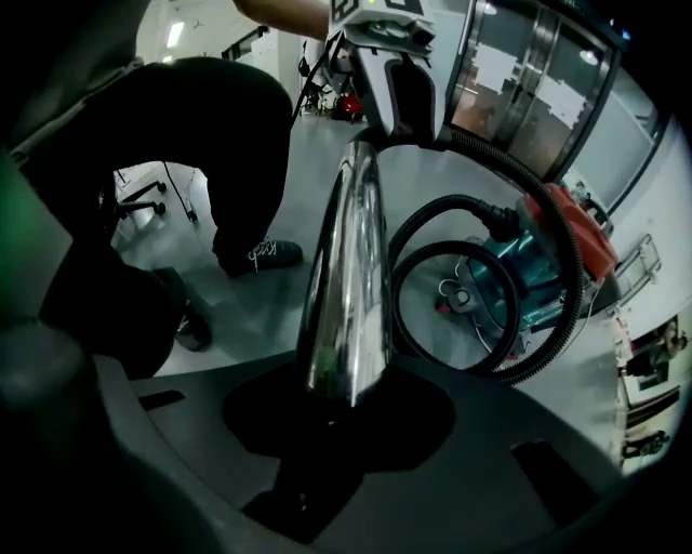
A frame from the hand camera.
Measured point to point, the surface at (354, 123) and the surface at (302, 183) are 1.80 meters apart.
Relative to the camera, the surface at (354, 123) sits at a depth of 1.75 meters.
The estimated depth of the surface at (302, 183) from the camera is 0.82 meters.
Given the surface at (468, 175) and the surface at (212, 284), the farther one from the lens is the surface at (468, 175).
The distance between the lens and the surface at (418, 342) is 0.43 meters.
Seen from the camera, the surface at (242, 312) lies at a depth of 0.44 meters.
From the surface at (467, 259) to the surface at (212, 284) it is 0.87 meters.
